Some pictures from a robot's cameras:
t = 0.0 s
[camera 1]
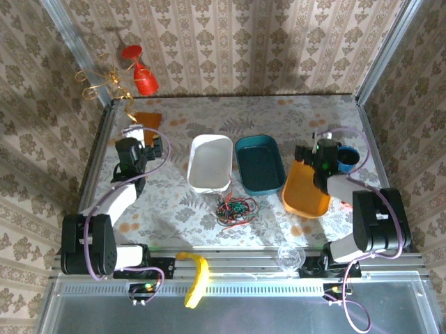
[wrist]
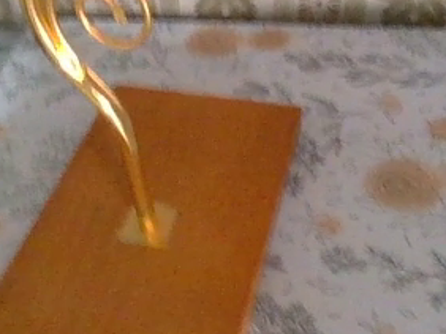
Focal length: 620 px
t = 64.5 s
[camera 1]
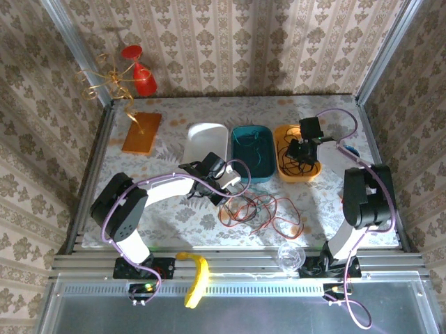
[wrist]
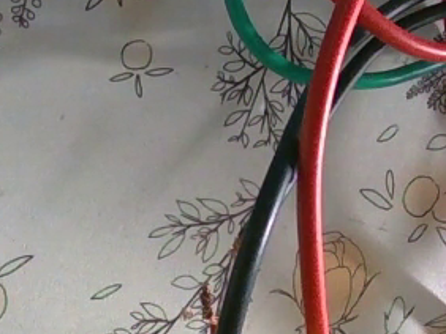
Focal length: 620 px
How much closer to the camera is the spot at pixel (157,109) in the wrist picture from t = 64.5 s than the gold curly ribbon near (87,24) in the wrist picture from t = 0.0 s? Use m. 0.348 meters.
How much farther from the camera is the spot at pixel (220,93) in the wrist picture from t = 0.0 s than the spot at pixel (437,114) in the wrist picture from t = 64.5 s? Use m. 0.280 meters.
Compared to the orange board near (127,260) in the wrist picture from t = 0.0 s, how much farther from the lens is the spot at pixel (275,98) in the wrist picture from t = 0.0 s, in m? About 0.105 meters.
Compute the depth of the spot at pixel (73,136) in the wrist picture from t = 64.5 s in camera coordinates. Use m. About 0.110 meters.
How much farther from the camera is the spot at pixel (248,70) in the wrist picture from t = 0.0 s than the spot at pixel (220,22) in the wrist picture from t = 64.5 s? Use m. 0.306 meters.
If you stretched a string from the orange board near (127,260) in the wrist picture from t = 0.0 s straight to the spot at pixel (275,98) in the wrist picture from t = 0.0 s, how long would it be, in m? About 0.160 meters.
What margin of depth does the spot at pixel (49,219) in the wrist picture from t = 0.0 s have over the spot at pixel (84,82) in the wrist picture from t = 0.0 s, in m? About 0.069 meters.
